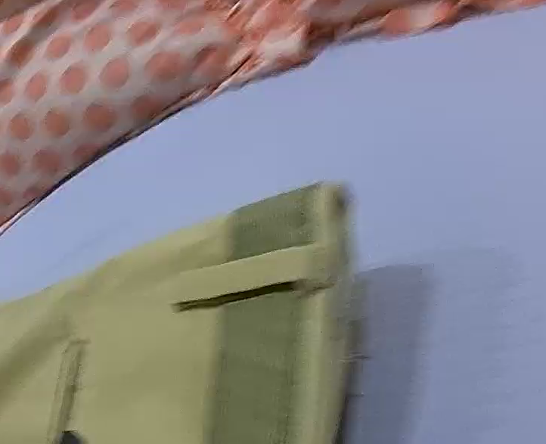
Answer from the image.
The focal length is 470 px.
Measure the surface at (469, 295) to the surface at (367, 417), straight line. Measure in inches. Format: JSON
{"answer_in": 1.9}

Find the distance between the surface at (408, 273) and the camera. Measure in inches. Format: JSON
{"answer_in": 5.8}

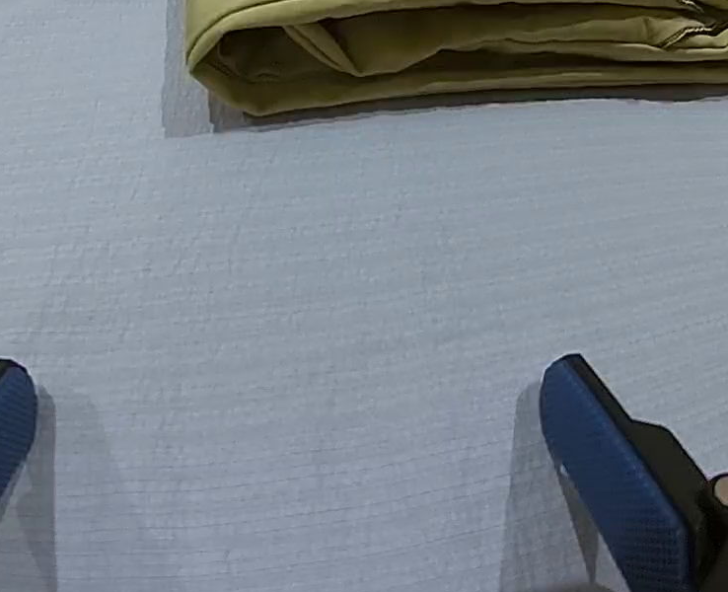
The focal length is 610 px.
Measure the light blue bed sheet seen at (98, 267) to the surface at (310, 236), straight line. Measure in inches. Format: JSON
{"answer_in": 1.9}

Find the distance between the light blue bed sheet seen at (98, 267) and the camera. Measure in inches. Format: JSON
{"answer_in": 4.8}

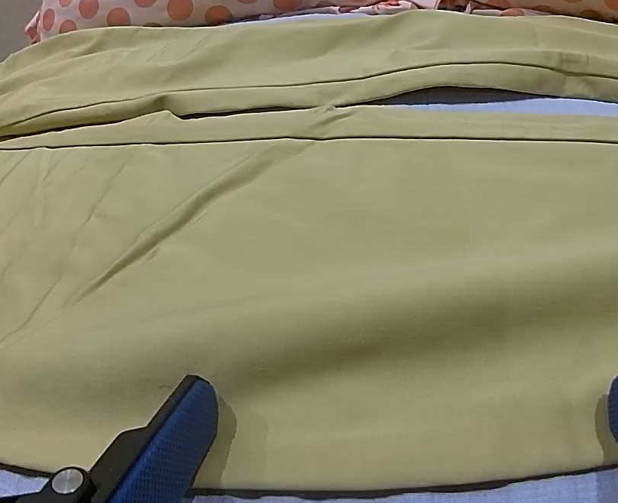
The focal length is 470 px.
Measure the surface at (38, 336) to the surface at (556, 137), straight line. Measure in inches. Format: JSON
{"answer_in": 8.7}

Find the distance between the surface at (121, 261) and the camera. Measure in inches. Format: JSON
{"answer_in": 6.6}

